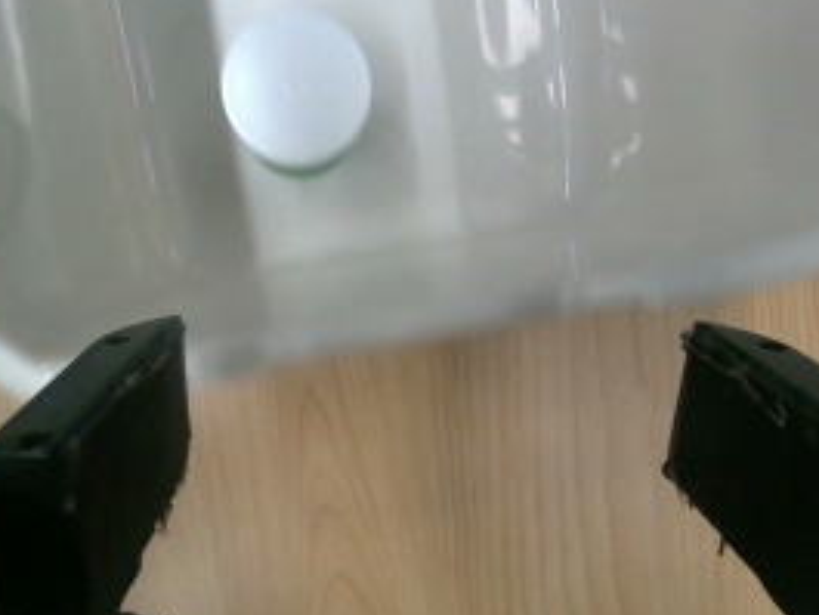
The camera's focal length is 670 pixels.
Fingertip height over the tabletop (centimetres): 13.7
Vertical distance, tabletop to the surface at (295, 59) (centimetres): 6.1
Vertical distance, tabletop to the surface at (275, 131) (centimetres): 6.2
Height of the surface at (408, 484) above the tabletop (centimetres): 0.0
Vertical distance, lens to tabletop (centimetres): 24.6
